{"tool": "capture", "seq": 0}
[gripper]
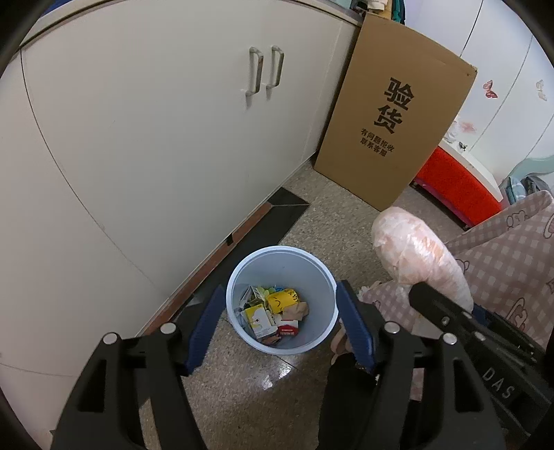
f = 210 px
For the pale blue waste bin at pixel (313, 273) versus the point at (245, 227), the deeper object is the point at (245, 227).
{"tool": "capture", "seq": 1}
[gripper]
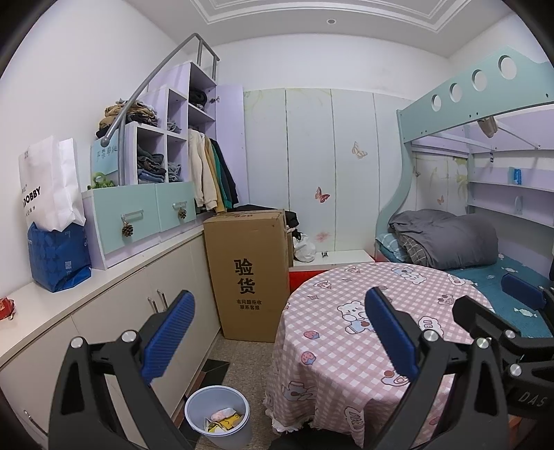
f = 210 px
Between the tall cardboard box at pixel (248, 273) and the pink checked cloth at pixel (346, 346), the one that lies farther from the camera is the tall cardboard box.
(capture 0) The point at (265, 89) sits 0.386 m from the camera.
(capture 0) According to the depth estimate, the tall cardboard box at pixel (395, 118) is 0.637 m from the camera.
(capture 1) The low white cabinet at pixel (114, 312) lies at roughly 0.489 m from the camera.
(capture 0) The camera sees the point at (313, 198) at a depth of 0.948 m.
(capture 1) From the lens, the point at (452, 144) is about 1.436 m away.
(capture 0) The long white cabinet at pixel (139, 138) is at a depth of 0.222 m.
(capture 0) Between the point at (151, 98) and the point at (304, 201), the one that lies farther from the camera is the point at (304, 201).
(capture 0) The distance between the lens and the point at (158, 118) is 0.228 m.
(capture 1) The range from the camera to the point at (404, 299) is 0.457 m.
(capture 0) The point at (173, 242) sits 0.444 m from the camera.
